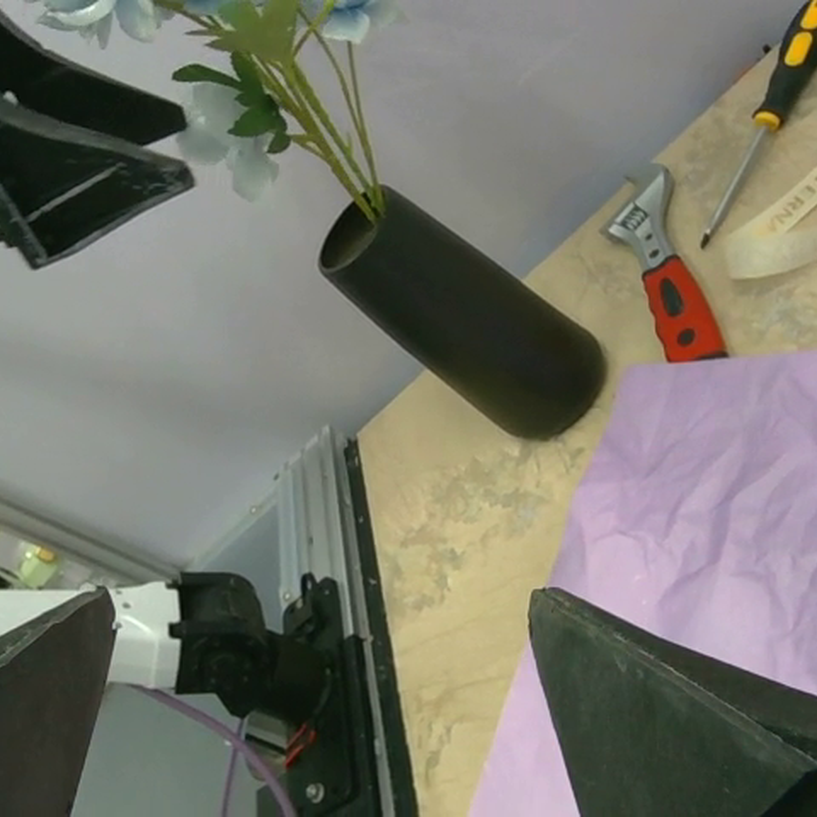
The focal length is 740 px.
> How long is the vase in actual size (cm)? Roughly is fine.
22
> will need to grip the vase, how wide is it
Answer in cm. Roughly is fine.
8
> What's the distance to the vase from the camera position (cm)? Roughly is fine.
51
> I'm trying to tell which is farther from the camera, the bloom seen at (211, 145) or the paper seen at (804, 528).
bloom
